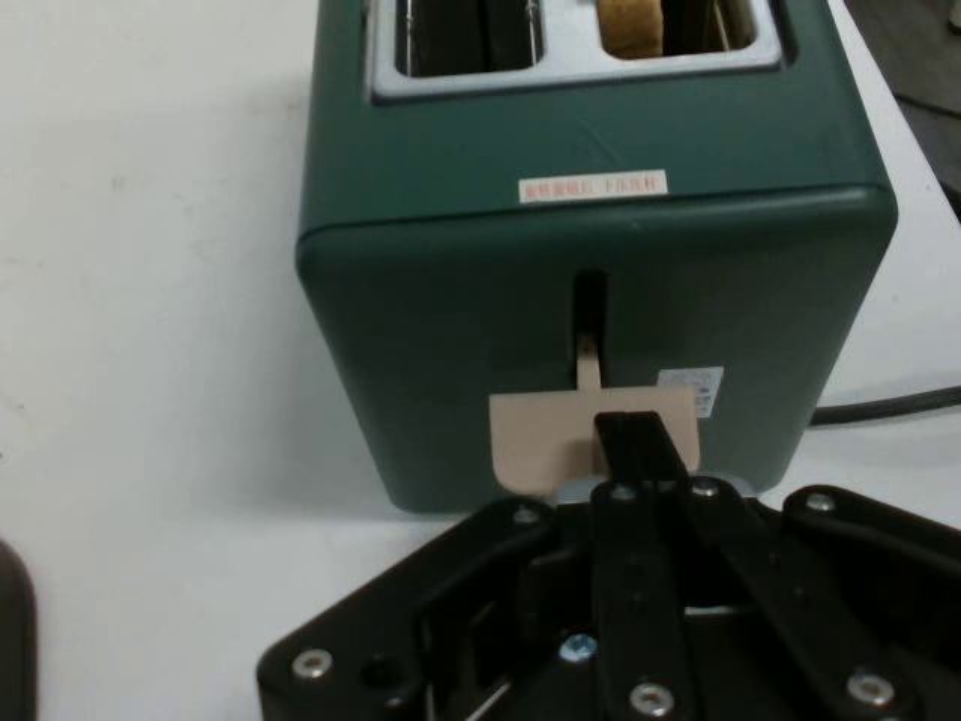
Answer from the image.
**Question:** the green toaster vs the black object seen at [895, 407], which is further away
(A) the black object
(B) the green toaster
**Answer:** (A)

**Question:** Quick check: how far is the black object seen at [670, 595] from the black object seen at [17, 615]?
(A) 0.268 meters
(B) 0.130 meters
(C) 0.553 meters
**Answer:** (A)

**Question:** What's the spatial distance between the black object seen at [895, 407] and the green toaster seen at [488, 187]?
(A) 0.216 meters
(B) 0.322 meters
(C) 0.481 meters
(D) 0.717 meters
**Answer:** (A)

